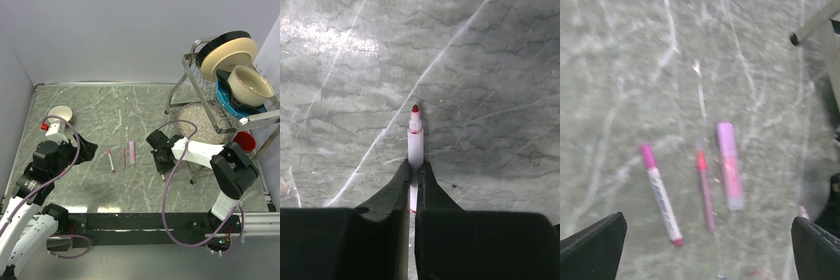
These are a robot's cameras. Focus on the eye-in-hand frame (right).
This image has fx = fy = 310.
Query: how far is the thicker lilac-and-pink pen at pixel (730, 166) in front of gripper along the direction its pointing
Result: 19.9 cm
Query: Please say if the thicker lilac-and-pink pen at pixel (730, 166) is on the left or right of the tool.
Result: Right
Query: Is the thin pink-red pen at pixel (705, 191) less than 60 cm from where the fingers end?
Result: Yes
